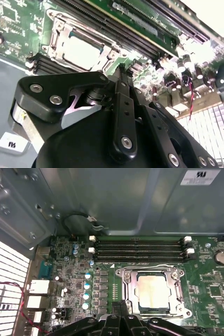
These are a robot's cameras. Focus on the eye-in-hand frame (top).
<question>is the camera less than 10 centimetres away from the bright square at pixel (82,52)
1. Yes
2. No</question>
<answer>2</answer>
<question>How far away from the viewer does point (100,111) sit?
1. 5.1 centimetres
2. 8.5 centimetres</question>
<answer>2</answer>
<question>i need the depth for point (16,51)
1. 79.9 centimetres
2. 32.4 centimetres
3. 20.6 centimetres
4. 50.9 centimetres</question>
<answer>3</answer>
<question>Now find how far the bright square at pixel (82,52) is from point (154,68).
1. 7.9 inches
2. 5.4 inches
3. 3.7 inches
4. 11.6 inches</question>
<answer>3</answer>
